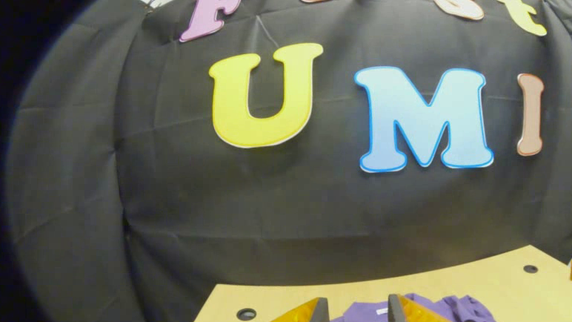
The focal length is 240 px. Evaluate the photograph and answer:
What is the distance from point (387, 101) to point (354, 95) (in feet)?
0.327

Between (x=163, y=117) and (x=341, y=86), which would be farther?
(x=163, y=117)

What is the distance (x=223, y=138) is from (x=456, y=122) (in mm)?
711

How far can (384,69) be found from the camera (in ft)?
1.941

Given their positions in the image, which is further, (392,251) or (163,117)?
(163,117)

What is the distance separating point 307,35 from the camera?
2.251 ft

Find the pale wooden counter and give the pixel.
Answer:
(550, 310)

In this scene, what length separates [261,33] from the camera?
0.730m

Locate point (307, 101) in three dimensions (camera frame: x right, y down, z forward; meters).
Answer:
(0.056, -0.201, 0.685)

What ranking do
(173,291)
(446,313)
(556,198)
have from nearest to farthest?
1. (446,313)
2. (556,198)
3. (173,291)

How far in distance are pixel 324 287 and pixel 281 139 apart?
53.6 centimetres

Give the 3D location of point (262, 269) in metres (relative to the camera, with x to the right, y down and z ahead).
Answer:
(-0.099, 0.397, 0.712)

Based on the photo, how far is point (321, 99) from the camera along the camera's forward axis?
26.24 inches

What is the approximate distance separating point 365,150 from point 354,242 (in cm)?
30.9

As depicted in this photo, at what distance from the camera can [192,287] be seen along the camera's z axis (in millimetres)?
812

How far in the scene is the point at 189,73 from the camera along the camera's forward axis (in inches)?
31.09

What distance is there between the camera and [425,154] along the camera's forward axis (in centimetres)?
57.0

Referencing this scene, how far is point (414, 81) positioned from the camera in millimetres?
589
